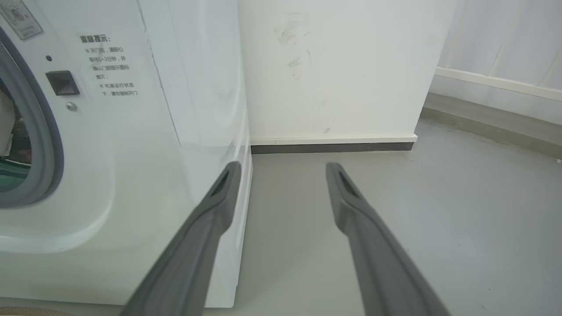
**Question:** For this image, is the surface at [516, 152] less than 50 centimeters away from the camera? Yes or no?
**Answer:** No

**Question:** Depth to the surface at [63, 175], please. (Unit: cm) Round it. Number only.
**Answer:** 26

**Question:** Please identify which of the surface at [322, 84] and the surface at [441, 255] is nearest the camera.
**Answer:** surface at [441, 255]

**Question:** I want to know how far the surface at [138, 272] is from the camera. (Unit: cm) Round it. Number only.
**Answer:** 35

**Question:** Depth estimate for the surface at [500, 150], please. (Unit: cm) Round it. Number only.
**Answer:** 94

**Question:** I'd like to know the distance between the surface at [489, 30] and the surface at [516, 152]. (Unit: cm) Round it. Number only.
**Answer:** 63

